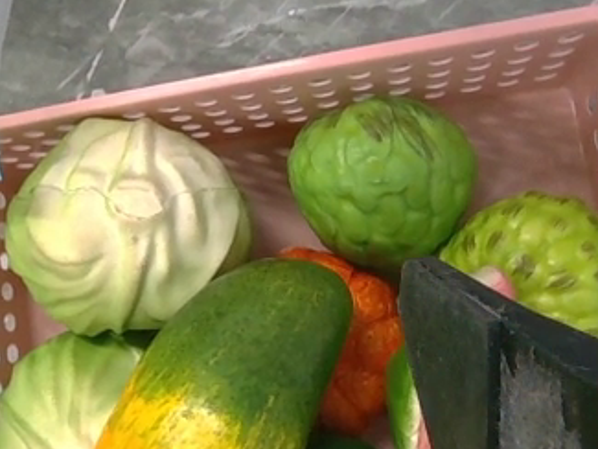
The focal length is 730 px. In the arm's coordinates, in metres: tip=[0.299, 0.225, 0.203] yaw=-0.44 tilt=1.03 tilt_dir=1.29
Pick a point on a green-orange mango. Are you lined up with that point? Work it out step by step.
Green-orange mango: pixel (207, 424)
Spot straight below the gripper: (277, 263)
Error right in the image ≈ -0.015 m
Error up in the image ≈ -0.047 m
Image right, in the arm's axes = (cos(yaw), sin(yaw)) = (cos(-0.44), sin(-0.44)) = (0.905, -0.426)
Image up, in the arm's axes = (-sin(yaw), cos(yaw)) = (0.426, 0.905)
Move = error right × image right + error up × image up = -0.015 × (0.905, -0.426) + (-0.047) × (0.426, 0.905) = (-0.034, -0.036) m
New position = tip + move = (0.299, 0.225) + (-0.034, -0.036) = (0.265, 0.189) m
Distance to move = √((-0.034)² + (-0.036)²) = 0.050 m
Lined up (within 0.02 m)? 0.050 ≥ 0.02, so no
